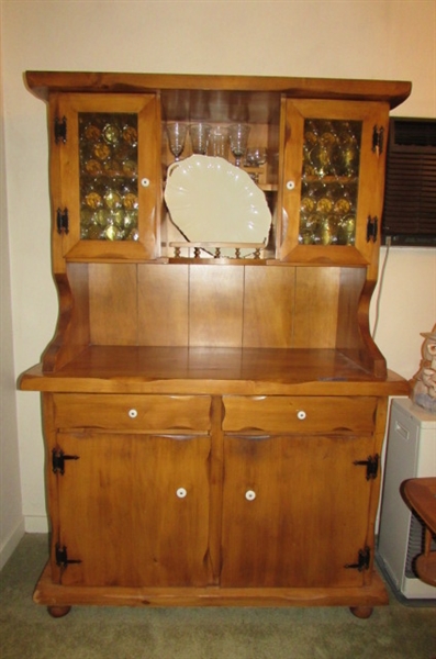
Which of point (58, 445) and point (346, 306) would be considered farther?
point (346, 306)

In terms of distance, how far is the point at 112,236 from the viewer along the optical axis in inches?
57.1

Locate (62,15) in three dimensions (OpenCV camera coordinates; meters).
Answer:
(-0.62, -1.25, 1.64)

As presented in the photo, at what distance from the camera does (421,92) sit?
5.59ft

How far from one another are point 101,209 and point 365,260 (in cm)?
94

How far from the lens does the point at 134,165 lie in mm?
1421

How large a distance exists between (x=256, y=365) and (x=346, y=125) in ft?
2.92

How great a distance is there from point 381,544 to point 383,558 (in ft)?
0.18

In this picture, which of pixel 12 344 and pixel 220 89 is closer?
pixel 220 89

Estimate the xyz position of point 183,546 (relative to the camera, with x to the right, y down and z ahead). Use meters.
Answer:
(-0.12, 0.75, 1.42)

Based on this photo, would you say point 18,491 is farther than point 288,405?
Yes

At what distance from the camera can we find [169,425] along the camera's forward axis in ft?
4.46

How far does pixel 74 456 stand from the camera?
138cm

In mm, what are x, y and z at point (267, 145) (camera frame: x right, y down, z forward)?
(202, -751, 1673)

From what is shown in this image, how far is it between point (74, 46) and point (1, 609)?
2185mm

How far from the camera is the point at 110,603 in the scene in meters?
1.42

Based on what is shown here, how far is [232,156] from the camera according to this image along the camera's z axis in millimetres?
1598

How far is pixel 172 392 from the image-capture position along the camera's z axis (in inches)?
52.4

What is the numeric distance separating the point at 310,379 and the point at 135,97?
1100 millimetres

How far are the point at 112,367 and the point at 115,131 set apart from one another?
2.67 feet

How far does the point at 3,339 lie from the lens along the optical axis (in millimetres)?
1730
